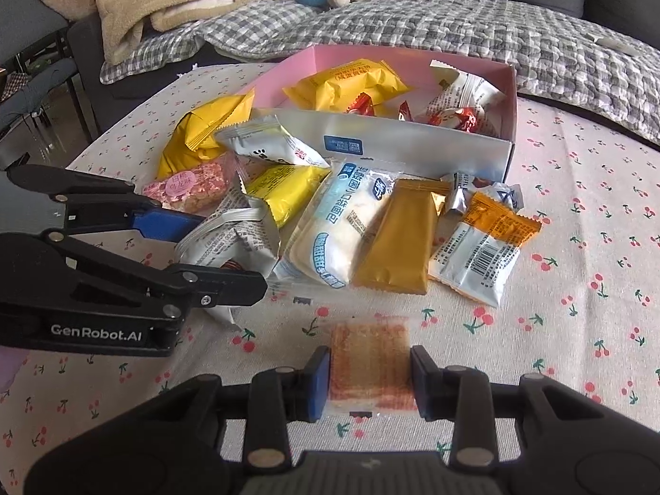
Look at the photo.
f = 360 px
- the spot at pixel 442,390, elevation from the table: 7 centimetres
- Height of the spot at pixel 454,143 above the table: 4 centimetres
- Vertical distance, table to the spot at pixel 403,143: 3 centimetres
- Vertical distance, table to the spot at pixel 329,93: 3 centimetres
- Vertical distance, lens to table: 16 centimetres
